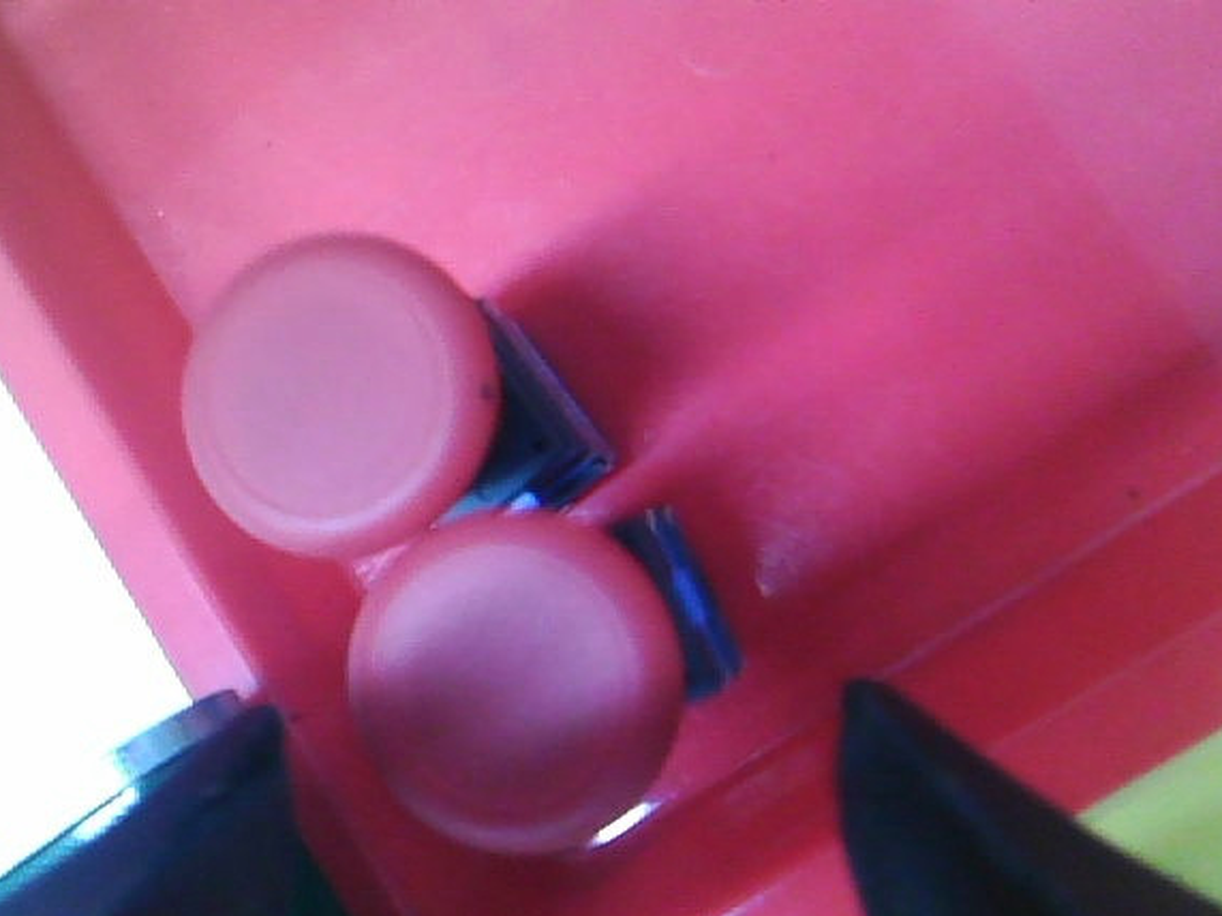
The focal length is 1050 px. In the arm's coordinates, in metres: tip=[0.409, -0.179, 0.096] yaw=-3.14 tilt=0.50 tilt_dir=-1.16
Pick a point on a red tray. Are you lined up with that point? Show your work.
Red tray: at (880, 272)
Spot straight below the gripper: (578, 777)
Gap right in the image ≈ 0.040 m
Gap up in the image ≈ 0.074 m
Image right, in the arm's axes = (cos(yaw), sin(yaw)) = (cos(-3.14), sin(-3.14)) = (-1.000, -0.002)
Image up, in the arm's axes = (-sin(yaw), cos(yaw)) = (0.002, -1.000)
Move = gap right * image right + gap up * image up = 0.040 * (-1.000, -0.002) + 0.074 * (0.002, -1.000) = (-0.040, -0.074) m
Target = tip + move = (0.409, -0.179) + (-0.040, -0.074) = (0.369, -0.253) m
Distance to move = sqrt((-0.040)^2 + (-0.074)^2) = 0.084 m
Lined up (within 0.02 m)? 0.084 >= 0.02, so no
